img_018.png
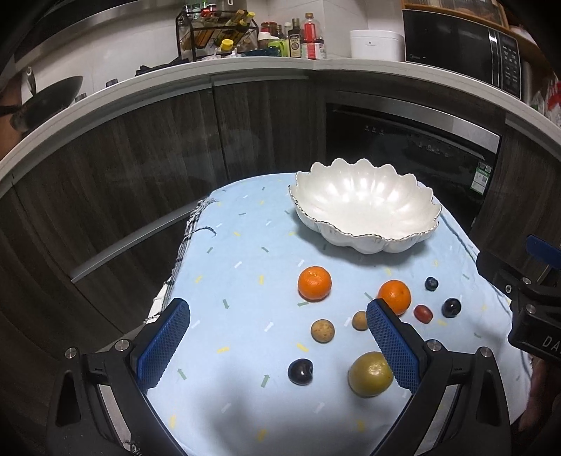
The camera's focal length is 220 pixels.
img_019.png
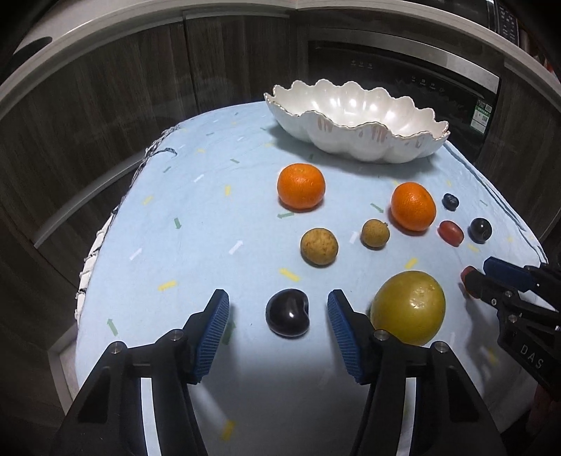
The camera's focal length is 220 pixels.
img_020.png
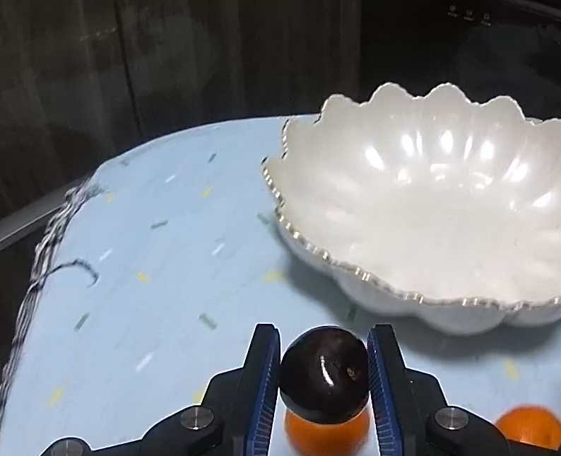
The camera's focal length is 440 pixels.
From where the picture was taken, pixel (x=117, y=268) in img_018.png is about 50.4 centimetres away.
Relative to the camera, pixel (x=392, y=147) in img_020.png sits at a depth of 39.9 centimetres.
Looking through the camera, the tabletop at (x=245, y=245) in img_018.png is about 36.6 centimetres away.
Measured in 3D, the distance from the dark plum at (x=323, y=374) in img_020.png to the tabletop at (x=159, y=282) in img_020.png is 23.0 centimetres.
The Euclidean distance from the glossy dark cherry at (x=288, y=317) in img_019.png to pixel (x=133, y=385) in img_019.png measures 8.6 centimetres.
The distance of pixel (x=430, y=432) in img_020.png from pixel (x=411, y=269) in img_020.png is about 24.5 centimetres.
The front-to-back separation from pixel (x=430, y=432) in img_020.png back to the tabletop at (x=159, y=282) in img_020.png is 24.7 centimetres.
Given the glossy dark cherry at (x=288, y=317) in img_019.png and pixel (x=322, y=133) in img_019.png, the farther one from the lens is pixel (x=322, y=133) in img_019.png.
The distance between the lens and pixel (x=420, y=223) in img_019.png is 15.7 centimetres.
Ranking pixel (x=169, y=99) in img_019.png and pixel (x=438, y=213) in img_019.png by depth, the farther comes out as pixel (x=169, y=99) in img_019.png.
